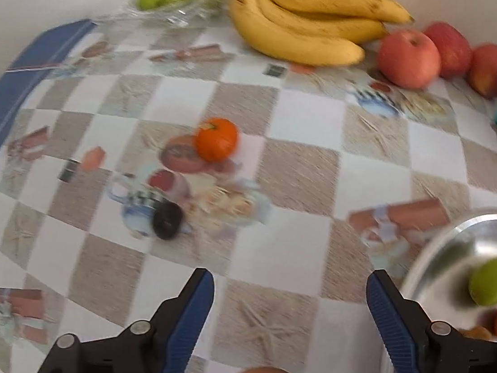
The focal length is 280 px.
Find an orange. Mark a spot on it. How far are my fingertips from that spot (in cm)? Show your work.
Where the fingertips would meet: pixel (287, 270), depth ≈ 13.1 cm
Orange: pixel (216, 136), depth ≈ 20.1 cm
Ahead = object depth - fingertip depth = 20.1 - 13.1 = 7.0 cm
Right of the fingertips ≈ -5.4 cm
Down from the fingertips ≈ -8.2 cm
Total distance = √(ahead² + right² + down²) = √(7.0² + (-5.4)² + (-8.2)²) = 12.1 cm
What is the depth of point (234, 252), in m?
0.192
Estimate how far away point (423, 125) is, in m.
0.253
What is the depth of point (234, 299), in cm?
17.8
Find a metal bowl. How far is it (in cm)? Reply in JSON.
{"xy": [436, 280], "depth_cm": 18.4}
